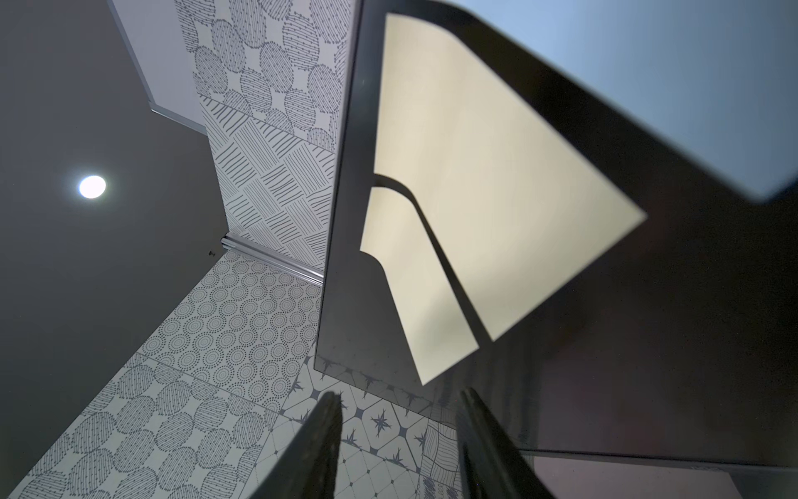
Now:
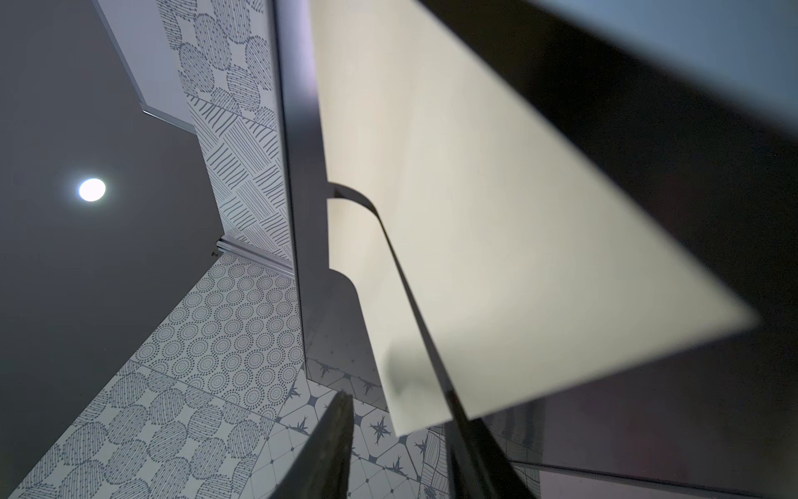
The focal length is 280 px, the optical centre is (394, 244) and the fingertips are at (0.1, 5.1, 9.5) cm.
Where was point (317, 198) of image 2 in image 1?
[361, 186]
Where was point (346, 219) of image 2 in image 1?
[383, 205]
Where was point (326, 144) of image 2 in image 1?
[378, 142]
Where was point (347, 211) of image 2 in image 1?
[386, 198]
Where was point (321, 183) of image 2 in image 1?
[367, 174]
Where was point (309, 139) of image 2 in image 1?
[364, 138]
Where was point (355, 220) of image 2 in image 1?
[391, 206]
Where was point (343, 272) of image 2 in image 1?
[373, 255]
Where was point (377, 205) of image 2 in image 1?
[415, 193]
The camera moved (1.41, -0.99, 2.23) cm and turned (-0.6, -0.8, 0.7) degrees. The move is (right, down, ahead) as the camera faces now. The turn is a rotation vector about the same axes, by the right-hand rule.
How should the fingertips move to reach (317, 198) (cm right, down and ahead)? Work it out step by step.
Same point in image 1: (361, 186)
Lens distortion: small
With the camera's turn undone = (361, 186) rotated by (0.6, 0.8, -0.7) degrees = (364, 183)
Parallax in x = 364 − 317 = 47 px
Pixels from centre = 364 − 394 = -30 px
Depth = (focal length × move right − pixels from centre × move ahead) / parallax = (280 × 1.41 − (-30) × 2.23) / 47 = (394.8 − (-66.9)) / 47 = 461.7 / 47 = 9.8 cm
Right of the camera = (x − centre x) × depth / focal length = (317 − 394) × 9.8 / 280 = -2.7 cm
Down from the camera = (y − centre y) × depth / focal length = (198 − 244) × 9.8 / 280 = -1.6 cm
From the fingertips = (right, down, depth) − fingertips = (-2.7, -1.6, 9.8) − (0.1, 5.1, 9.5) = (-2.8, -6.7, 0.3) cm
Would closing now pinch that exact spot? no
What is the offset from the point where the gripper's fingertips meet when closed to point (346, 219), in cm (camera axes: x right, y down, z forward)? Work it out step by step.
Same point in image 1: (383, 205)
Lens distortion: small
With the camera's turn undone = (383, 205) rotated by (0.6, 0.8, -0.7) degrees = (386, 202)
Parallax in x = 386 − 346 = 40 px
Pixels from centre = 386 − 394 = -8 px
Depth = (focal length × move right − pixels from centre × move ahead) / parallax = (280 × 1.41 − (-8) × 2.23) / 40 = (394.8 − (-17.84)) / 40 = 412.64 / 40 = 10.3 cm
Right of the camera = (x − centre x) × depth / focal length = (346 − 394) × 10.3 / 280 = -1.8 cm
Down from the camera = (y − centre y) × depth / focal length = (219 − 244) × 10.3 / 280 = -0.9 cm
From the fingertips = (right, down, depth) − fingertips = (-1.8, -0.9, 10.3) − (0.1, 5.1, 9.5) = (-1.9, -6.0, 0.8) cm
Would closing now pinch that exact spot? no
